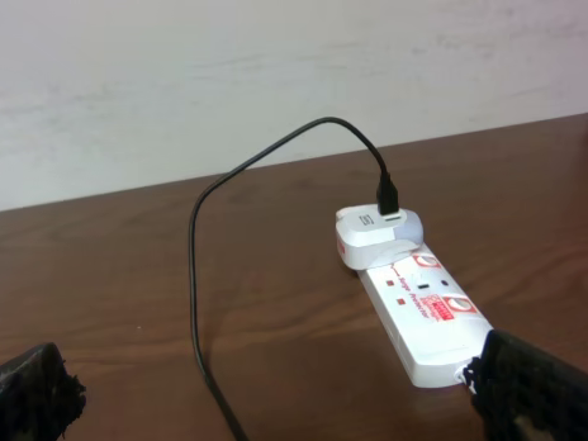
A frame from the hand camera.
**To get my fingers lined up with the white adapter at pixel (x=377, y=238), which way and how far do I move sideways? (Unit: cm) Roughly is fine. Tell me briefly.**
Roughly 9 cm right for the white adapter at pixel (x=377, y=238).

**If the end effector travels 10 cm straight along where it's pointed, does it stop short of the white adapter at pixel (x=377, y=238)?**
Yes

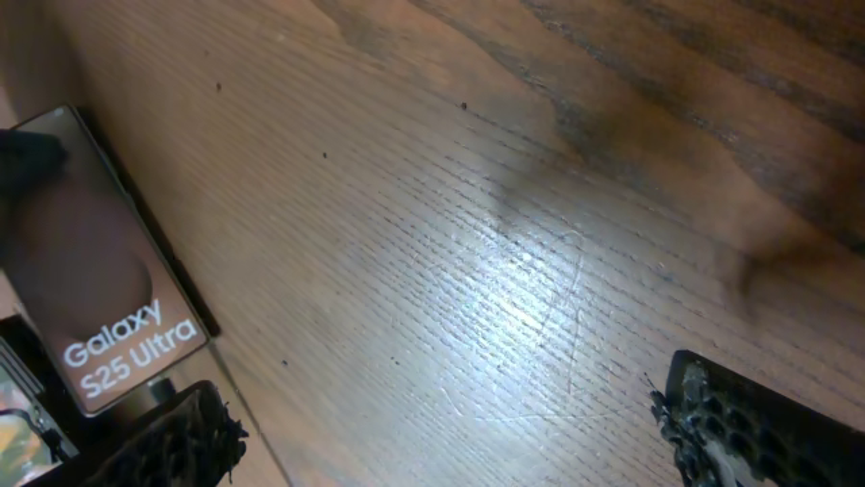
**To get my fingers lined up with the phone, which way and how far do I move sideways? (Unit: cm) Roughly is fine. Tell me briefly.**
Roughly 18 cm left for the phone.

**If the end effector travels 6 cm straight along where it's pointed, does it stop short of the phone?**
Yes

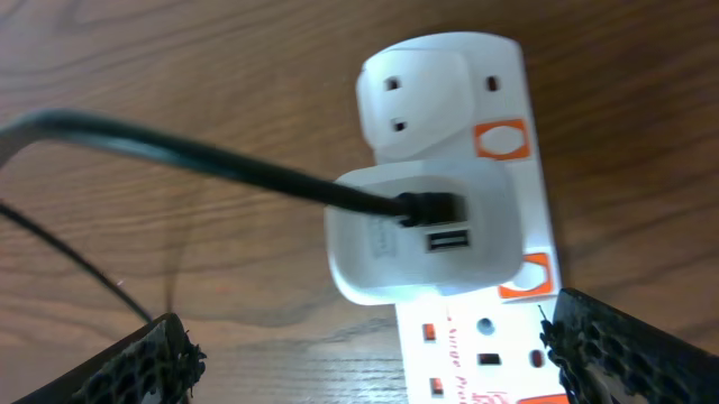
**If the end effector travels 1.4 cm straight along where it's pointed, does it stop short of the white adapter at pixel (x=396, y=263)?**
Yes

